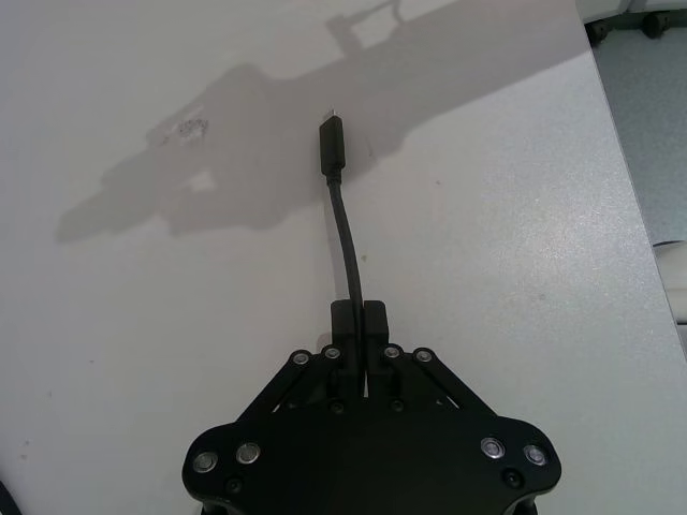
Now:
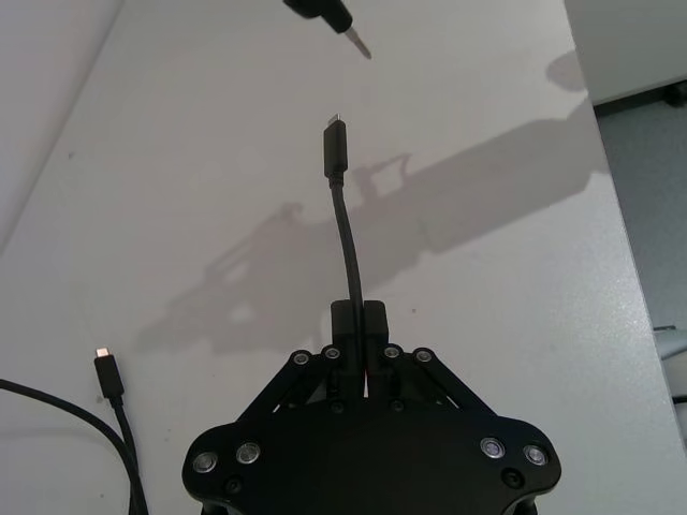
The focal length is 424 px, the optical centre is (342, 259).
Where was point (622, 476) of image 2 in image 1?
[629, 444]
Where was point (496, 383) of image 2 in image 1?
[473, 339]
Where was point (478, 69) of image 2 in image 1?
out of view
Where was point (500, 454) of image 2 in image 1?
on the gripper
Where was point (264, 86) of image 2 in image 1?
out of view
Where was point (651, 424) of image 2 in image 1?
[659, 377]
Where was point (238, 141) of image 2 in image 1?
[118, 36]
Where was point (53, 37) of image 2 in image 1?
out of view
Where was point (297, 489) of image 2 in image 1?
on the gripper
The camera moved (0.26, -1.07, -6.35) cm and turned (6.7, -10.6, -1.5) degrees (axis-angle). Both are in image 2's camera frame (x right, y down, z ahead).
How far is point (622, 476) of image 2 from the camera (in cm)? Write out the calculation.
In image 1: (629, 444)
Lens distortion: small
With the camera's turn undone = (629, 444) rotated by (-6.7, 10.6, 1.5) degrees = (782, 556)
Shift in x = 782 − 622 = 160 px
Pixels from centre = 782 − 342 = 440 px
Depth = (focal length × move right − pixels from centre × move ahead) / shift = (424 × 0.26 − 440 × (-6.35)) / 160 = (110.24 − (-2794)) / 160 = 2904.24 / 160 = 18.2 cm
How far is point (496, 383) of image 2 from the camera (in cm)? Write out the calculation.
In image 1: (473, 339)
Lens distortion: small
With the camera's turn undone = (473, 339) rotated by (-6.7, 10.6, 1.5) degrees = (568, 406)
Shift in x = 568 − 496 = 72 px
Pixels from centre = 568 − 342 = 226 px
Depth = (focal length × move right − pixels from centre × move ahead) / shift = (424 × 0.26 − 226 × (-6.35)) / 72 = (110.24 − (-1435.1)) / 72 = 1545.34 / 72 = 21.5 cm
